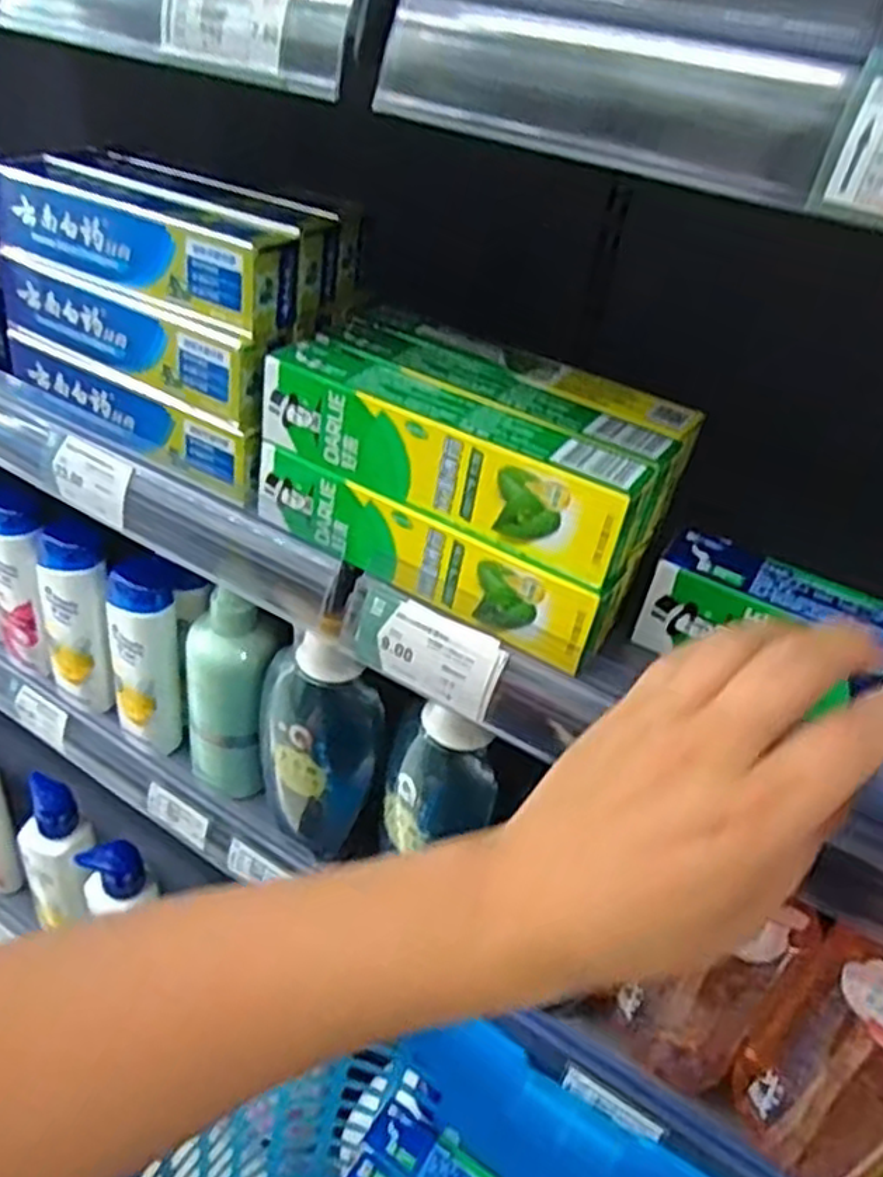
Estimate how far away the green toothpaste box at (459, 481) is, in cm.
40.2
